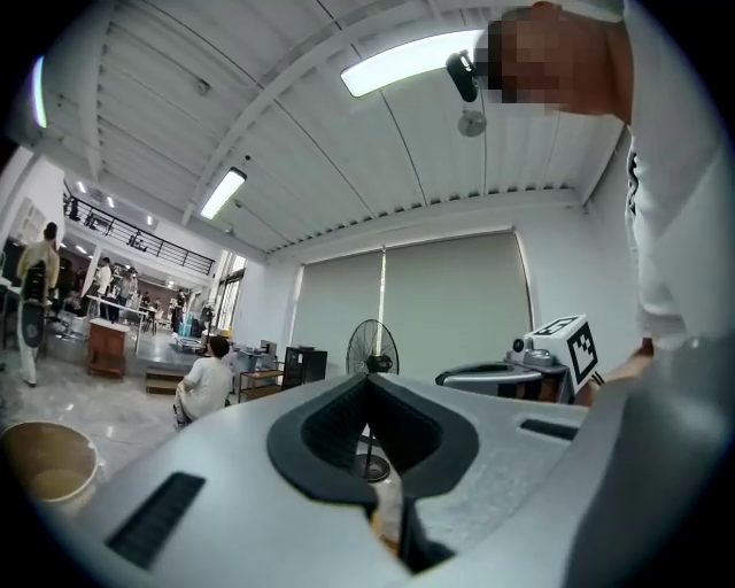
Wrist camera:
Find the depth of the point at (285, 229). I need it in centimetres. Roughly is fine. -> About 286 cm from the camera.
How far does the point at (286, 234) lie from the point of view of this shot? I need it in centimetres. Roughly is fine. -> Estimated at 305 cm.
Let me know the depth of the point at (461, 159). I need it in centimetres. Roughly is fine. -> It's roughly 140 cm from the lens.
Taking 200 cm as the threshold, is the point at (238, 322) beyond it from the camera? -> Yes
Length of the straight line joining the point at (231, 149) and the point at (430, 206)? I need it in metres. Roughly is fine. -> I'd say 2.49 m.
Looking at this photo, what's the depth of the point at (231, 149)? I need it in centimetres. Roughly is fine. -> Close to 127 cm.
